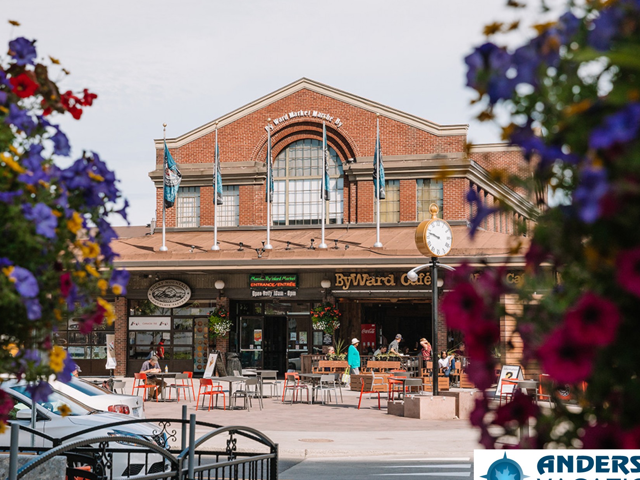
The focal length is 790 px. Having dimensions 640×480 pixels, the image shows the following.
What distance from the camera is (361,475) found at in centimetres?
1236

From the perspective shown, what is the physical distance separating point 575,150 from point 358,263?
27.9m

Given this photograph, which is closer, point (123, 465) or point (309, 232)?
point (123, 465)

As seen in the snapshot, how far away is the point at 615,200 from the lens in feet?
4.14

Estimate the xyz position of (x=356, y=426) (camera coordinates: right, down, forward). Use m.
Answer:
(0.84, 4.24, 18.05)

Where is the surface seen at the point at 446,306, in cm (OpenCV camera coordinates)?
(24, 12, 150)

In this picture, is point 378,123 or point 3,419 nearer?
point 3,419

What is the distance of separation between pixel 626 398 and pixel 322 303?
3006 cm

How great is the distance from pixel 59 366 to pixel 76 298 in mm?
232

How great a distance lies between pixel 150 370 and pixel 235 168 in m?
13.9

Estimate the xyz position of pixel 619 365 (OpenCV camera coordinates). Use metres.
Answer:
(0.50, 0.21, 1.35)

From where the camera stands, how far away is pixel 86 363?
109 feet

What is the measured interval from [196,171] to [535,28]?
35.1 meters

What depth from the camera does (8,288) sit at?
2.29 m

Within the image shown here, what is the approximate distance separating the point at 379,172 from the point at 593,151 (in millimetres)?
30260

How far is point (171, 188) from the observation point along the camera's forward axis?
32333mm

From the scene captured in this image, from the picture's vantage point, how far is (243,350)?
3276 cm

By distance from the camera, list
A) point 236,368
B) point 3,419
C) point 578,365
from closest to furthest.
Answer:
point 578,365 → point 3,419 → point 236,368

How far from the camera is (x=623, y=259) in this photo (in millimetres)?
1255

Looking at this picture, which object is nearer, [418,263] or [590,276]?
[590,276]

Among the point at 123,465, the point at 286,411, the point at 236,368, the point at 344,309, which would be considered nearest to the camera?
the point at 123,465

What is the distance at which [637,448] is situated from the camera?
53.2 inches

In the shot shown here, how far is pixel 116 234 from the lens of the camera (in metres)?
2.99
